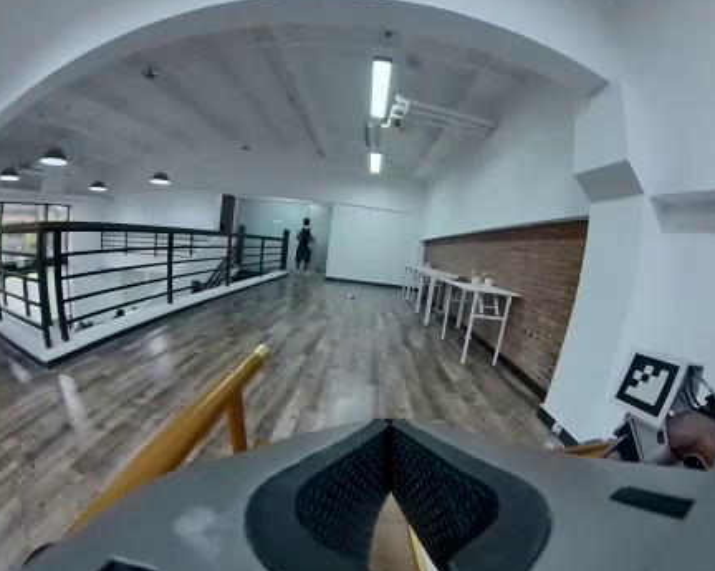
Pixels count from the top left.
**Question:** Is pixel (x=338, y=184) less than 9 m out from the lens? Return a boolean.
**Answer:** True

**Question:** From the camera, how far is pixel (x=590, y=384)?
**Answer:** ~0.98 m

**Question:** Please tell me whether pixel (x=252, y=169) or pixel (x=515, y=167) is farther from the camera.
**Answer:** Pixel (x=252, y=169)

**Question:** Camera-to-pixel (x=581, y=434) range?
**Answer:** ~0.94 m

**Question:** How far is it from pixel (x=581, y=434) over to pixel (x=338, y=184)?
**Answer:** ~5.78 m

**Question:** Which is nearest the camera out of pixel (x=249, y=95) and pixel (x=325, y=331)?
**Answer:** Pixel (x=325, y=331)

